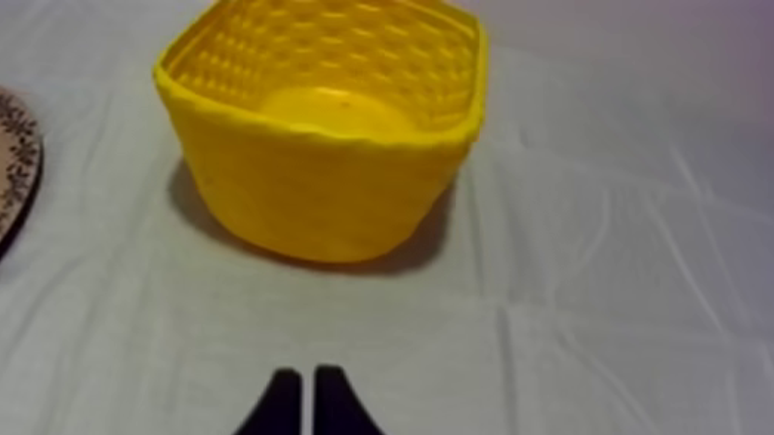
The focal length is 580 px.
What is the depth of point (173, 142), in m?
0.401
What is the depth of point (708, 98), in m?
0.591
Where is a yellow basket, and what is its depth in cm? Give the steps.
Position in the image: (320, 200)
Opposite edges: (176, 132), (478, 132)
Apparent size = 478 - 176 = 302 px
Real size ≈ 15.4 cm
Depth = focal length · real size / apparent size = 580 · 15.4 / 302 = 29.6 cm
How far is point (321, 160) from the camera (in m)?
0.264
